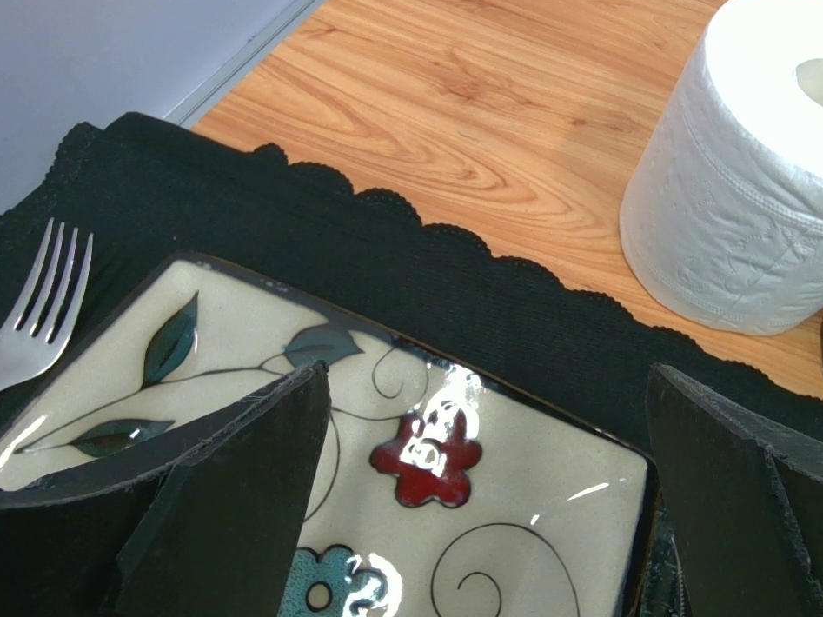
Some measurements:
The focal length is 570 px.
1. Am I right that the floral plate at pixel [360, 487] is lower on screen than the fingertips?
yes
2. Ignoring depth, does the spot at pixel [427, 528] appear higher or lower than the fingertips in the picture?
lower
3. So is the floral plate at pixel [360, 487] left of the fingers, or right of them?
left
